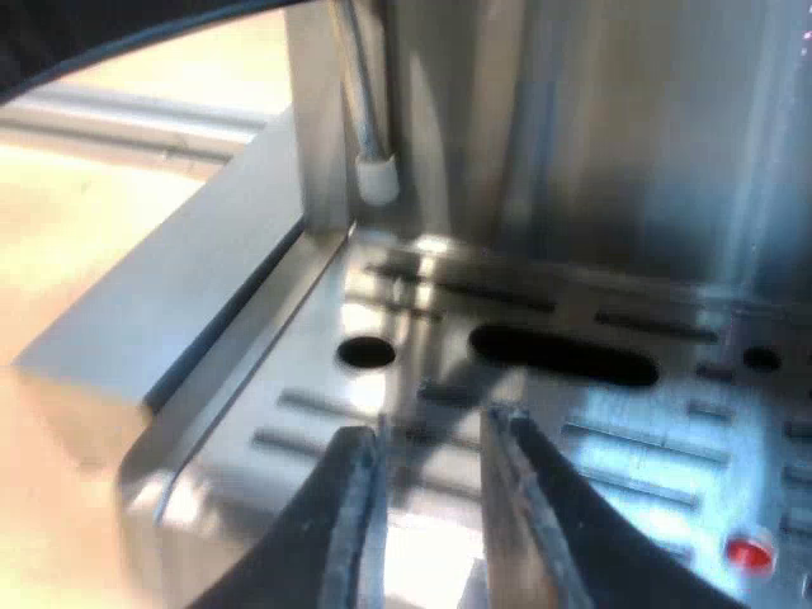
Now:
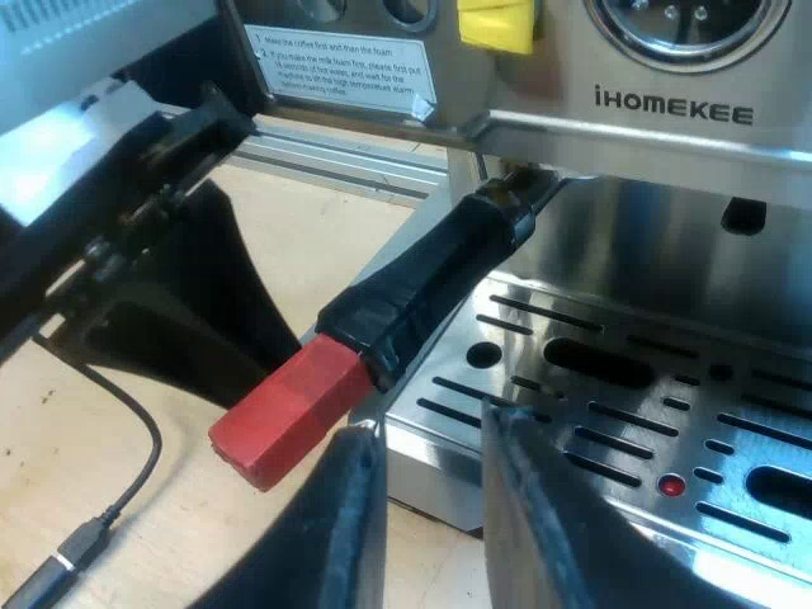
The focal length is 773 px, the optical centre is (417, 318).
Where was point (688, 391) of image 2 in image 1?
[722, 394]
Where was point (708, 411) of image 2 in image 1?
[765, 424]
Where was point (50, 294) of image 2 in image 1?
out of view
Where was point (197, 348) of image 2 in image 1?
out of view
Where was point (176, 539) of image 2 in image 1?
out of view
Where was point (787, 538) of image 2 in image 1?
out of view
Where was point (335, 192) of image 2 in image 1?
[106, 163]
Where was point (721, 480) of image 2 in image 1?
out of view
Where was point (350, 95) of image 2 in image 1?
out of view
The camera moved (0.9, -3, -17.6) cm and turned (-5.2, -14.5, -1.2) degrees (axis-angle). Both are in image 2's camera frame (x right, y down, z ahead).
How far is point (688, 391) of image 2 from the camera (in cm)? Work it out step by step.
Same point in image 1: (722, 394)
Lens distortion: small
With the camera's turn undone = (722, 394) rotated by (5.2, 14.5, 1.2) degrees = (975, 339)
Parallax in x = 975 - 688 = 287 px
Pixels from centre = 975 - 417 = 558 px
Depth = (focal length * move right - pixels from centre * move ahead) / parallax = (773 * 0.9 - 558 * (-17.6)) / 287 = (695.7 - (-9820.8)) / 287 = 10516.5 / 287 = 36.6 cm
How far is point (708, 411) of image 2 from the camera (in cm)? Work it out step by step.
Same point in image 1: (765, 424)
Lens distortion: small
With the camera's turn undone = (765, 424) rotated by (5.2, 14.5, 1.2) degrees = (1030, 375)
Parallax in x = 1030 - 708 = 322 px
Pixels from centre = 1030 - 417 = 613 px
Depth = (focal length * move right - pixels from centre * move ahead) / parallax = (773 * 0.9 - 613 * (-17.6)) / 322 = (695.7 - (-10788.8)) / 322 = 11484.5 / 322 = 35.7 cm
